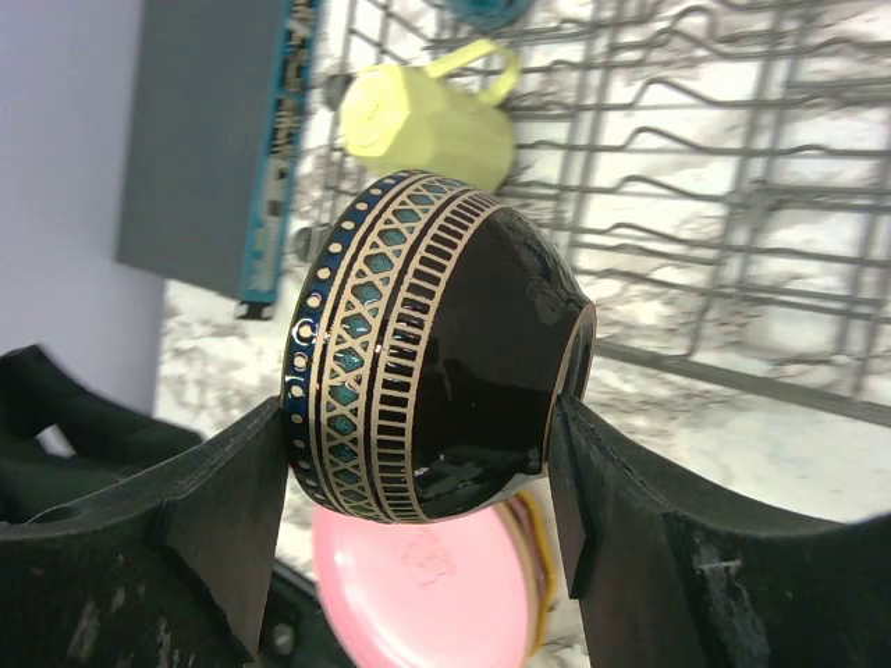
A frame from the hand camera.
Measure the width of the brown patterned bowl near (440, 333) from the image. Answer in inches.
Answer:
About 2.7 inches across.
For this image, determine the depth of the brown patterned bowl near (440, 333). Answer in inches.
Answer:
Close to 5.0 inches.
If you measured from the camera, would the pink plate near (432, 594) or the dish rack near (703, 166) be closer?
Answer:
That's the dish rack.
